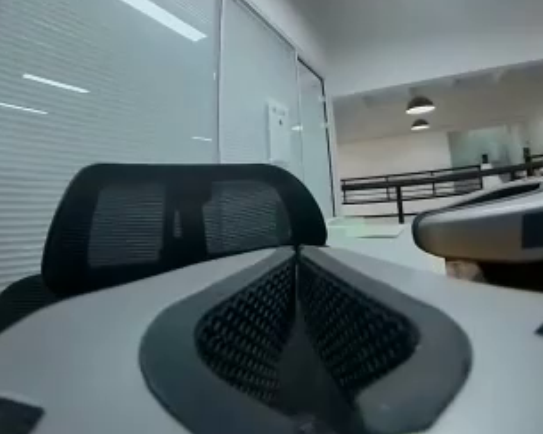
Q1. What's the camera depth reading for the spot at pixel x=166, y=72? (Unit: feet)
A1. ~3.3 ft.

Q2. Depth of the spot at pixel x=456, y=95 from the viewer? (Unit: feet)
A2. ~11.4 ft.

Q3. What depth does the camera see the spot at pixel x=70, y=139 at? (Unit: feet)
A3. ~2.4 ft.

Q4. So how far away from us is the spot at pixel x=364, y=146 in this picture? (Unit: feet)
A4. ~14.6 ft.

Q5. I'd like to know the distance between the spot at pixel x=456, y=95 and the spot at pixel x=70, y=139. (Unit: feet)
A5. ~16.0 ft.

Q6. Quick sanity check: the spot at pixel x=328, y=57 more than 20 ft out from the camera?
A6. No.

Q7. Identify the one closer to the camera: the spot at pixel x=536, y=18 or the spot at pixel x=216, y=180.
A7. The spot at pixel x=216, y=180.

